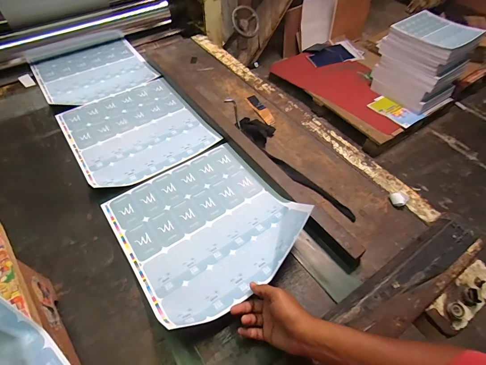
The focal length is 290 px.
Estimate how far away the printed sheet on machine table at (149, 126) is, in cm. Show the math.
Edges: (81, 170), (200, 116)
True size ≈ 38.4 cm
Apparent size = √((200 − 81)² + (170 − 116)²) = 131 px
Depth = focal length × true size / apparent size = 290 × 38.4 / 131 = 85.0 cm
